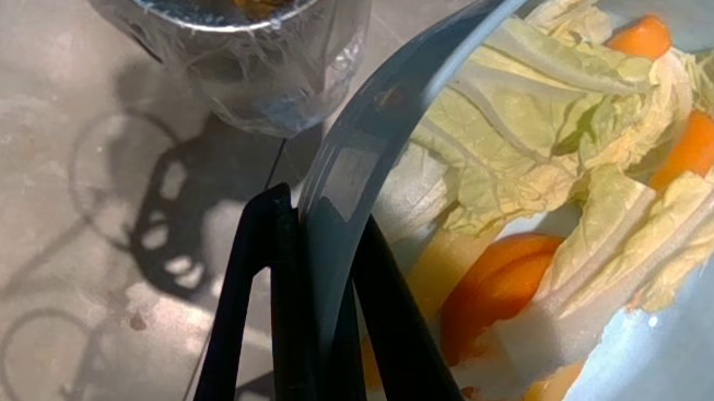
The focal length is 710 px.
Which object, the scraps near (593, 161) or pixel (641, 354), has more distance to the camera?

pixel (641, 354)

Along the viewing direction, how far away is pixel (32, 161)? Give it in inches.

28.1 in

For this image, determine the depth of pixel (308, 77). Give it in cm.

52.5 cm

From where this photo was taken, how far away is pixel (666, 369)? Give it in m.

0.185 m

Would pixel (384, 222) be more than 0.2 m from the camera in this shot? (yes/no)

no

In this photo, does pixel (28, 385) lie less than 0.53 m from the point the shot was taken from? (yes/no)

no

